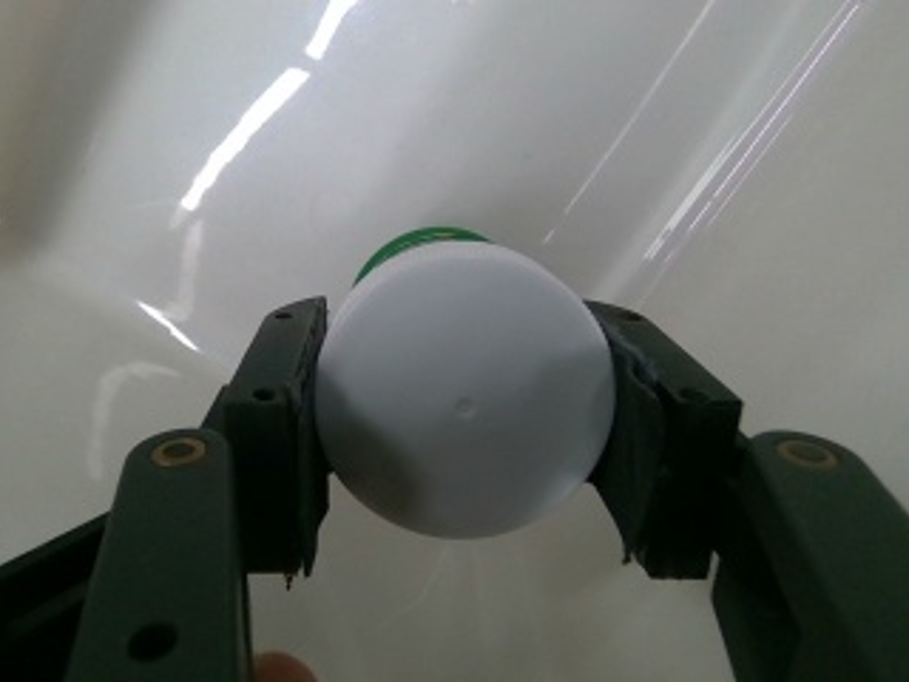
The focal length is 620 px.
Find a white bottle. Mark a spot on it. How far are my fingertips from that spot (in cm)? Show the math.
Where the fingertips would meet: at (445, 376), depth ~ 11.2 cm
White bottle: at (464, 387), depth ~ 8.8 cm
Ahead = object depth - fingertip depth = 8.8 - 11.2 = -2.4 cm
Right of the fingertips ~ 0.0 cm
Down from the fingertips ~ 0.0 cm
Straight-line distance = sqrt(ahead**2 + right**2 + down**2) = sqrt((-2.4)**2 + 0.0**2 + 0.0**2) = 2.4 cm
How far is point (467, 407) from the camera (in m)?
0.089
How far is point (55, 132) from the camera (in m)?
0.148
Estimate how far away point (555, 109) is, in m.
0.142
